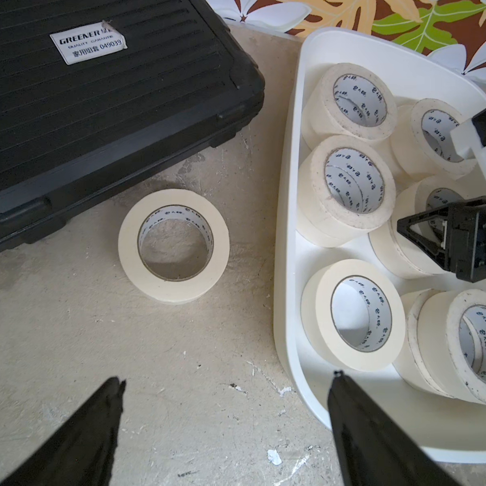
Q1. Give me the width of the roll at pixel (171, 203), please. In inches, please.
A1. I'd estimate 4.5 inches.

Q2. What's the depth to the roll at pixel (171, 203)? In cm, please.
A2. It's 30.2 centimeters away.

